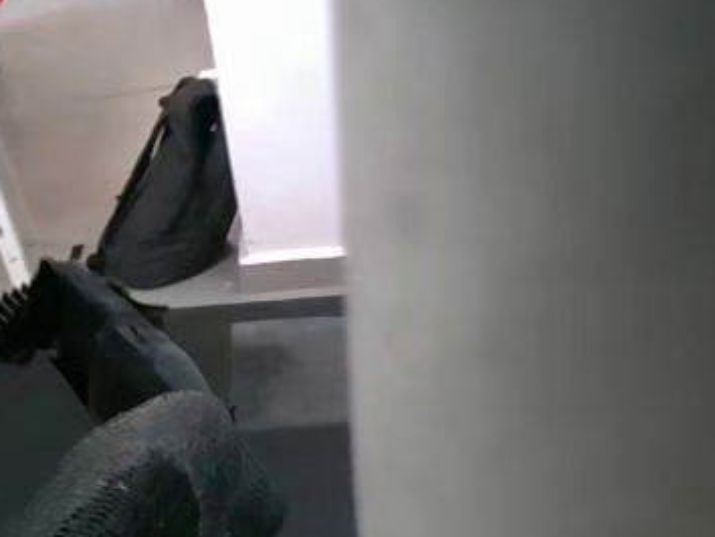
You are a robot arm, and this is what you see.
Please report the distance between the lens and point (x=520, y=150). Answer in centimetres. 5.5 centimetres from the camera.
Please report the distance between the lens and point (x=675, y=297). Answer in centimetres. 5.2 centimetres from the camera.
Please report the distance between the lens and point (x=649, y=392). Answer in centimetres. 5.5 centimetres from the camera.
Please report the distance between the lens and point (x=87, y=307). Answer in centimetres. 18.6 centimetres from the camera.
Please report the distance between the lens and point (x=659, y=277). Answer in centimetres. 5.2 centimetres from the camera.
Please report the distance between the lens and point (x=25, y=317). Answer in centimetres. 19.6 centimetres from the camera.
